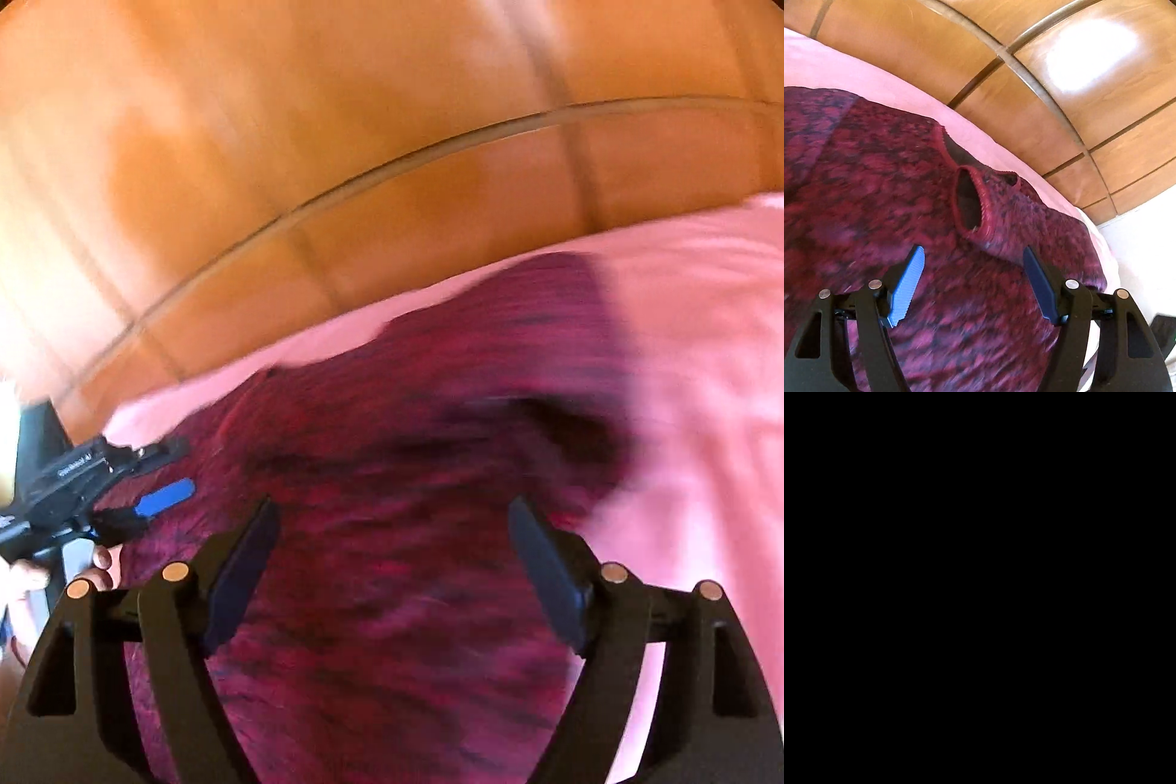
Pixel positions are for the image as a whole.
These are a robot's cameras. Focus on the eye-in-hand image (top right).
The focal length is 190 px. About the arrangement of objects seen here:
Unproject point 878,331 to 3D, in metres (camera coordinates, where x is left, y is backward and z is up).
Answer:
(0.035, -0.044, -0.047)

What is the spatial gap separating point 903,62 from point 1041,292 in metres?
0.388

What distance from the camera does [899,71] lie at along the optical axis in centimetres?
27.4

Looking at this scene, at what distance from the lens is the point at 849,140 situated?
0.125 meters

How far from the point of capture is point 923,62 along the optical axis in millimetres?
268

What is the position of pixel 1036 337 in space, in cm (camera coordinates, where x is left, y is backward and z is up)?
(-6.7, -16.3, -16.4)

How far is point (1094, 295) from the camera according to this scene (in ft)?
0.224

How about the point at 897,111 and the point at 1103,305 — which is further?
the point at 897,111

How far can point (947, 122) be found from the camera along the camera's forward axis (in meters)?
0.307

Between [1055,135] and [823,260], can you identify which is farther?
[1055,135]

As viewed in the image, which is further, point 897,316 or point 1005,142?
point 1005,142

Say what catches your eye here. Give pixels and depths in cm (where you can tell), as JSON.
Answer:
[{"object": "pink bedsheet", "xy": [809, 62]}, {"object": "fuzzy maroon sweater", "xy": [860, 180], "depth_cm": 12.0}, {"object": "wooden panelled wall", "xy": [1080, 75], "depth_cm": 28.4}]

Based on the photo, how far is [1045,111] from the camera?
374mm

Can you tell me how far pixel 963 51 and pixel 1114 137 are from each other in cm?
46.2

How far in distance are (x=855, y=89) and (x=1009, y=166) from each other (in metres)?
0.328

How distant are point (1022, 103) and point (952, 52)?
0.590 ft

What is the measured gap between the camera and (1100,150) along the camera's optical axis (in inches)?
18.45

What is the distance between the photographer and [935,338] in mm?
101
